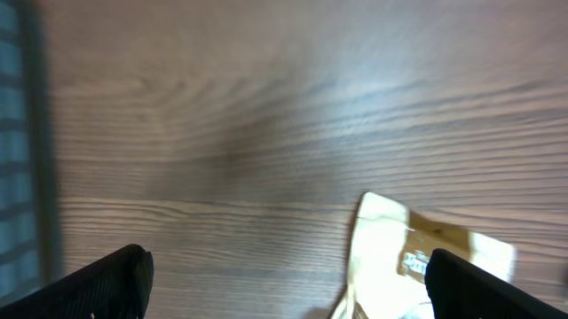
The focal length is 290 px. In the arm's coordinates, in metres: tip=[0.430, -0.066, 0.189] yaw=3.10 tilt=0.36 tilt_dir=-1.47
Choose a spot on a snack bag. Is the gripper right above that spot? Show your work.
Snack bag: at (417, 257)
Going straight down, the gripper lands at: (295, 176)
Gap right in the picture ~ 0.113 m
Gap up in the picture ~ -0.069 m
Picture right, in the arm's axes = (cos(yaw), sin(yaw)) = (cos(3.10), sin(3.10)) = (-0.999, 0.042)
Picture up, in the arm's axes = (-sin(yaw), cos(yaw)) = (-0.042, -0.999)
Move = gap right * picture right + gap up * picture up = 0.113 * (-0.999, 0.042) + (-0.069) * (-0.042, -0.999) = (-0.110, 0.074) m
New position = tip + move = (0.430, -0.066) + (-0.110, 0.074) = (0.320, 0.008) m
Distance to move = sqrt((-0.110)**2 + 0.074**2) = 0.133 m
Lined up (within 0.02 m)? 0.133 >= 0.02, so no
